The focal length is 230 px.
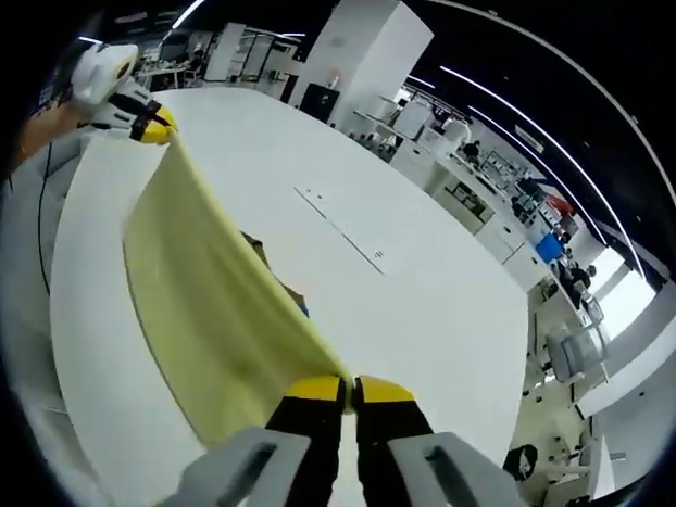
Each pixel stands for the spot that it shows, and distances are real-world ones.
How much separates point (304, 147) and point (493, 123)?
662.1 cm

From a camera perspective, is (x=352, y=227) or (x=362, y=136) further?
(x=362, y=136)

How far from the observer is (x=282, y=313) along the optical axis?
11.8cm

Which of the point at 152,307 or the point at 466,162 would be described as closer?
the point at 152,307

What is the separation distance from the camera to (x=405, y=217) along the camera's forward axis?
64.7 cm

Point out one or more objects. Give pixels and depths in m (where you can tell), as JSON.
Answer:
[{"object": "yellow cloth", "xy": [204, 306]}, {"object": "strip", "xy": [341, 231], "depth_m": 0.468}]

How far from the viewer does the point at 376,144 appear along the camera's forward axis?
267.0cm

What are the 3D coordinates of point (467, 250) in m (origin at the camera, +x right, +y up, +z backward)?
(0.438, 0.017, -0.689)

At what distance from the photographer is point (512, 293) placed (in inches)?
25.25

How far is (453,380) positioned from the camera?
30.7 centimetres

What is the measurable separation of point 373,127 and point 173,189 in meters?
3.24

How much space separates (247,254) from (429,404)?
319 mm

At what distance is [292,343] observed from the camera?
0.380 feet

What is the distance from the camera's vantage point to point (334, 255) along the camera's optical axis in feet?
1.34

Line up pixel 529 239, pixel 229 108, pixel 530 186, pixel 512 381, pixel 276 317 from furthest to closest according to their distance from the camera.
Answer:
pixel 530 186 > pixel 529 239 > pixel 229 108 > pixel 512 381 > pixel 276 317

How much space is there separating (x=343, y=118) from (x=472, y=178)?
5.744 feet

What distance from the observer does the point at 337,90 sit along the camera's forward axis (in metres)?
2.21

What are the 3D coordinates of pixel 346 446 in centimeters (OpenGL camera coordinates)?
(0.7, -21.7, -19.1)
